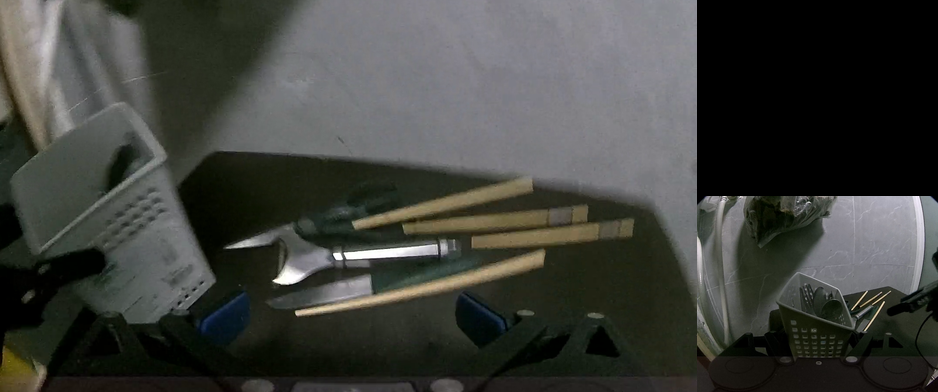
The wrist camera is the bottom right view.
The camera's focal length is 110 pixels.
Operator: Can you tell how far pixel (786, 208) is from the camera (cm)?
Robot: 16.6 cm
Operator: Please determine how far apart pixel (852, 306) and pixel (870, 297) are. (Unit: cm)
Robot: 13.6 cm
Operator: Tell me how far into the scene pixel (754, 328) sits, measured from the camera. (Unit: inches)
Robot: 16.3 in
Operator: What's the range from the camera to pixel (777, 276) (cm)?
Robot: 37.2 cm
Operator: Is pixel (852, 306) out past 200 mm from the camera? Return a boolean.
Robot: True
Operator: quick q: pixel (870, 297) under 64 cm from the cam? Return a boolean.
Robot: True
